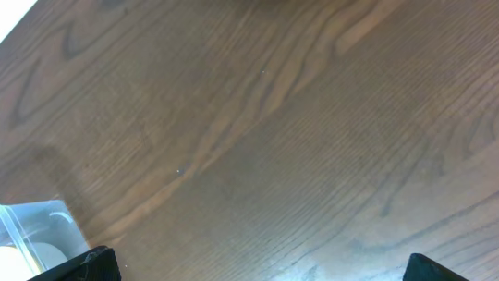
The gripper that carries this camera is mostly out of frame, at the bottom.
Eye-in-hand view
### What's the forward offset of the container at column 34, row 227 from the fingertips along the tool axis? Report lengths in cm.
24.0 centimetres

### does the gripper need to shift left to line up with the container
yep

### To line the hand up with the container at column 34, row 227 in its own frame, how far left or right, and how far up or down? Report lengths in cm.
left: 28.8 centimetres; down: 16.1 centimetres

